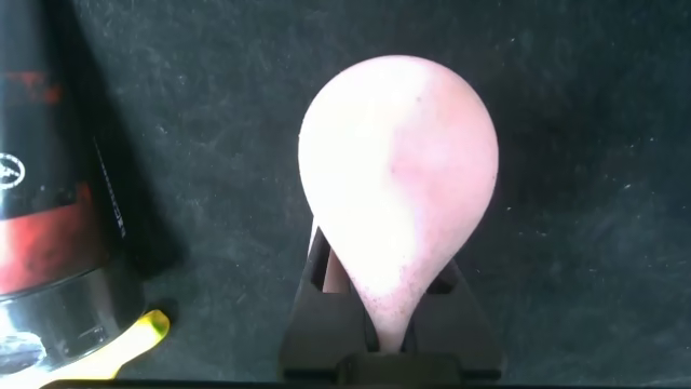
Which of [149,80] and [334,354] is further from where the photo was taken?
[149,80]

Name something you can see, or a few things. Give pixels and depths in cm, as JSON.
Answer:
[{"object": "pink peach", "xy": [397, 178], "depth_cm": 7.6}]

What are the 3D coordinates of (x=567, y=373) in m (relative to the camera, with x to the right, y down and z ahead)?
(0.108, 0.084, 0.167)

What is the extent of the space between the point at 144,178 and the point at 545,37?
134 mm

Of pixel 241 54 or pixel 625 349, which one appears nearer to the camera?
pixel 241 54

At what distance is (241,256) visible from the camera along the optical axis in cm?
13.8

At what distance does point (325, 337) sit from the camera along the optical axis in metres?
0.08

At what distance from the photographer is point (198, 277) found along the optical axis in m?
0.14

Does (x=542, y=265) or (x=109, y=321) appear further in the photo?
(x=542, y=265)

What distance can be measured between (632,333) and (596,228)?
6.4 cm

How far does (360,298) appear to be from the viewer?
84 millimetres

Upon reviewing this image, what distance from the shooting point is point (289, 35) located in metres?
0.10

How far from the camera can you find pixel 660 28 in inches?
3.72

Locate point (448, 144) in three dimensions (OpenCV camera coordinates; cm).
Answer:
(2.3, -1.2, 7.8)

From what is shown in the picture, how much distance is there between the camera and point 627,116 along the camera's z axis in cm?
10.7

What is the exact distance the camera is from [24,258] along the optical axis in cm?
9.5

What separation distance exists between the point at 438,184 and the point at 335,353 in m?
0.04

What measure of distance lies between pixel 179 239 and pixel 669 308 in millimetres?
200
